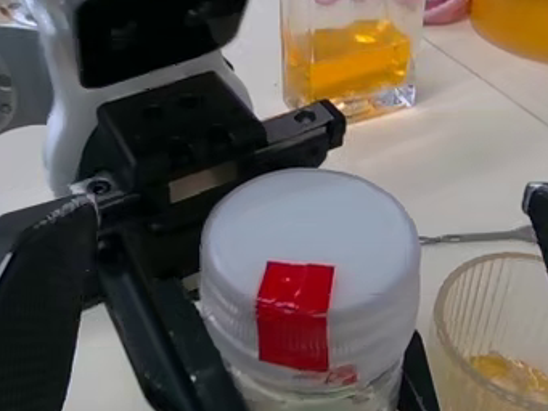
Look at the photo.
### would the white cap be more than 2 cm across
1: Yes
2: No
1

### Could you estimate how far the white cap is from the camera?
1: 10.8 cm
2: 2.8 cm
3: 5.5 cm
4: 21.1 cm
1

